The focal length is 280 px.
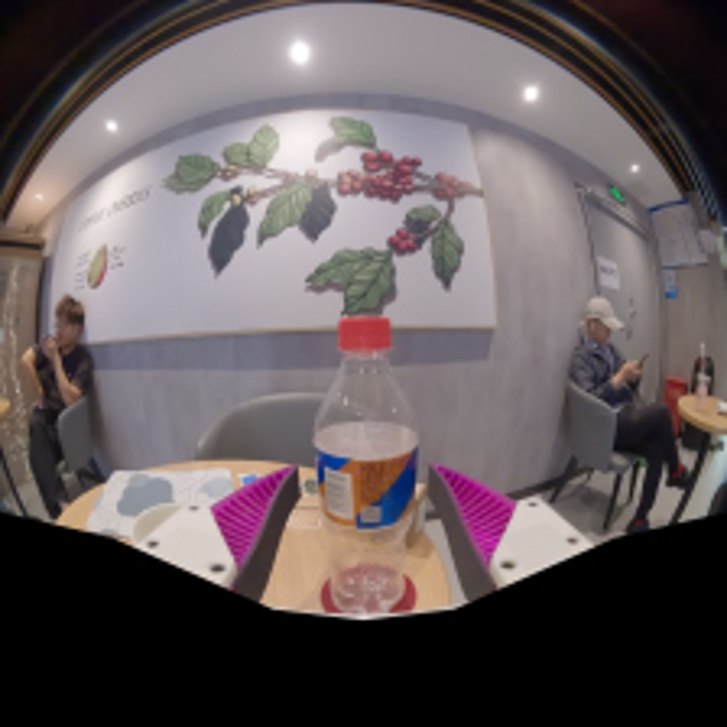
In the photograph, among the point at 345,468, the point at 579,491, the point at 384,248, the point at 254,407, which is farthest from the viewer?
the point at 579,491

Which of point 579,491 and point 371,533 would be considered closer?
point 371,533

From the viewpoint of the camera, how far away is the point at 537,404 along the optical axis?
136.1 centimetres

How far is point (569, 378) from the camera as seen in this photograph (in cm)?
127.8

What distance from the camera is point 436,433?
4.288 feet

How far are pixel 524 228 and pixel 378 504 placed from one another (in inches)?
63.92

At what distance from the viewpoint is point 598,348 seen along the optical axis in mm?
1151

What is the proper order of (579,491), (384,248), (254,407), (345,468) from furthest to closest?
(579,491)
(384,248)
(254,407)
(345,468)

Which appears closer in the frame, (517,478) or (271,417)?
(271,417)

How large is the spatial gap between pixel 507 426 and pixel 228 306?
4.918ft

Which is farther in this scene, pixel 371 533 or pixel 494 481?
pixel 494 481

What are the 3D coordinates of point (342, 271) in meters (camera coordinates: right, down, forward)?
(-0.090, -0.384, 1.154)

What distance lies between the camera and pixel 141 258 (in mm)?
1051

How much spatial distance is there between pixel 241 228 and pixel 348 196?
50.3 centimetres

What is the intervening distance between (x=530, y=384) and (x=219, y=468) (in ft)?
4.827

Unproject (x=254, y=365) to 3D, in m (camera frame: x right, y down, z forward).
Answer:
(-0.490, 0.013, 1.216)

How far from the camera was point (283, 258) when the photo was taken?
112.6cm

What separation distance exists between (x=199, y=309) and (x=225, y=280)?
7.18 inches

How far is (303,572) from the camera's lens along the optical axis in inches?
9.10

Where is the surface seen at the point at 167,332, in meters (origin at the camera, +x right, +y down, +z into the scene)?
(-0.946, -0.142, 1.121)

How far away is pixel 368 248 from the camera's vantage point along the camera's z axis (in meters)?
1.153

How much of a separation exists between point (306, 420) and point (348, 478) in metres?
0.984

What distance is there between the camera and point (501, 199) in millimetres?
1218
